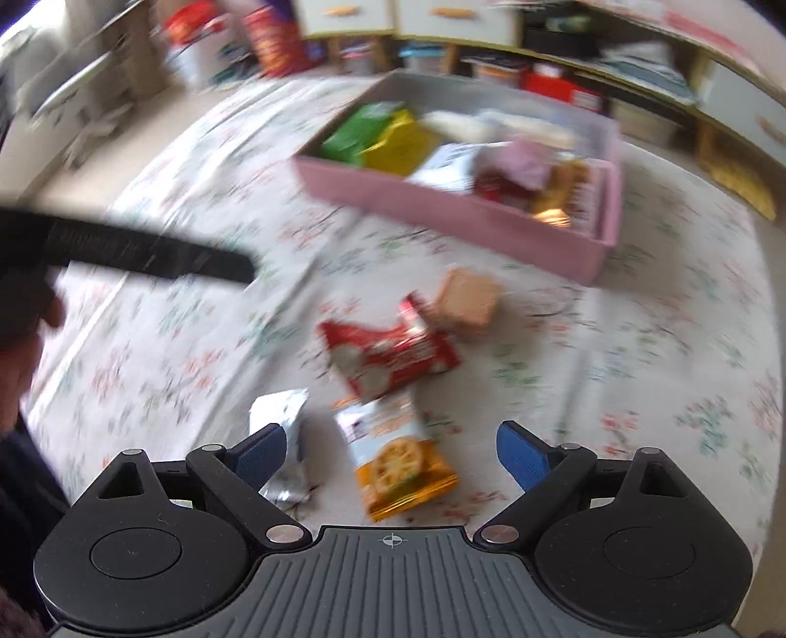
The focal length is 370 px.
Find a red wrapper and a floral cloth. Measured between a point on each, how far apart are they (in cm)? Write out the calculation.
Red wrapper: pixel (378, 362), depth ≈ 19.6 cm
Floral cloth: pixel (664, 355), depth ≈ 20.3 cm
Difference in the image plane ≈ 19.5 cm
Depth difference = 20.3 - 19.6 = 0.7 cm
Total distance = √(difference in the image plane² + depth difference²) = √(19.5² + 0.7²) = 19.5 cm
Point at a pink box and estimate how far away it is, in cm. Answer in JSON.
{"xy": [569, 253], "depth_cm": 22.0}
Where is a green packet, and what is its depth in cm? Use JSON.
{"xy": [369, 120], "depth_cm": 27.6}
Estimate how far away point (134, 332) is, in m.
0.259
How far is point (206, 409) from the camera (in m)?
0.220
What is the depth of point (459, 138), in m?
0.287
